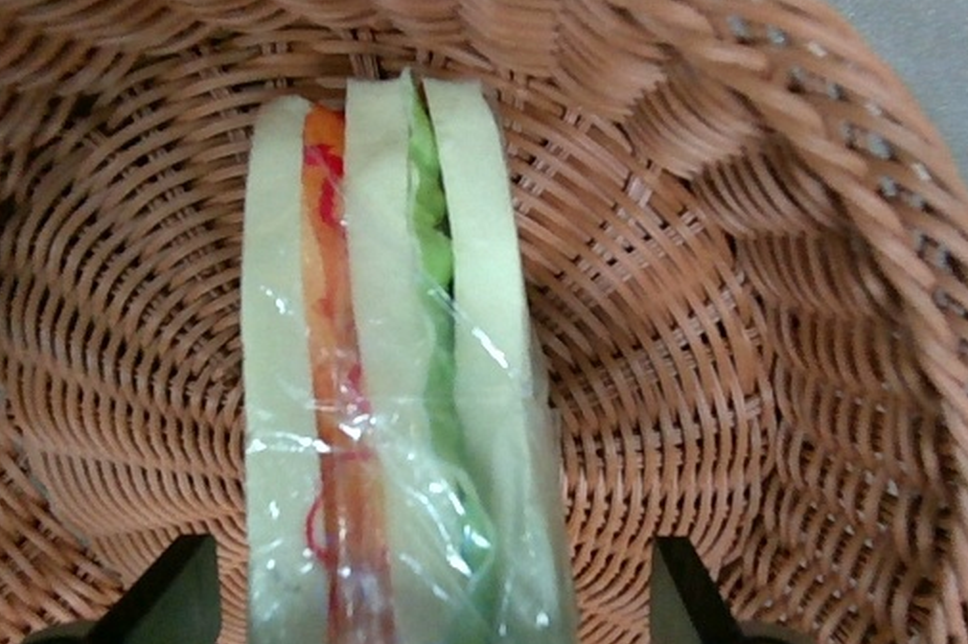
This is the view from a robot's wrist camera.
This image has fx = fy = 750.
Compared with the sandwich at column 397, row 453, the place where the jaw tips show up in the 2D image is lower.
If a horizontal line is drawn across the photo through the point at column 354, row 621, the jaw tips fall above it.
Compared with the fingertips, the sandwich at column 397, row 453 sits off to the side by 4 mm to the left.
